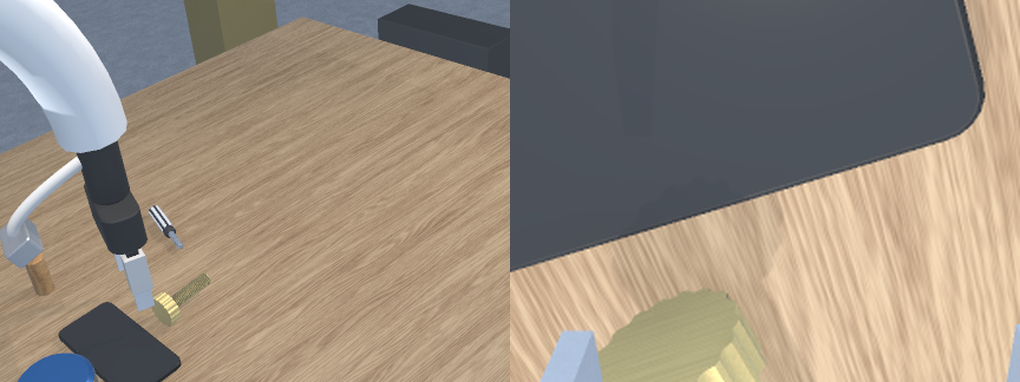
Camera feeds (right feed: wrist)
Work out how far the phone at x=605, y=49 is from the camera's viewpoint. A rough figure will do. 6 in or so.
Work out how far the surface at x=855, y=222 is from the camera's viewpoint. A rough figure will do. 7 in or so.
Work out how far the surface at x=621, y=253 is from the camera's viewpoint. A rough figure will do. 7 in or so.
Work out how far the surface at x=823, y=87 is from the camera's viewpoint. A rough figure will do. 6 in or so.
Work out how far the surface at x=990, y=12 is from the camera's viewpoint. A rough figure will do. 6 in or so.
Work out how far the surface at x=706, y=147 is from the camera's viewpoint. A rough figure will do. 6 in or so.
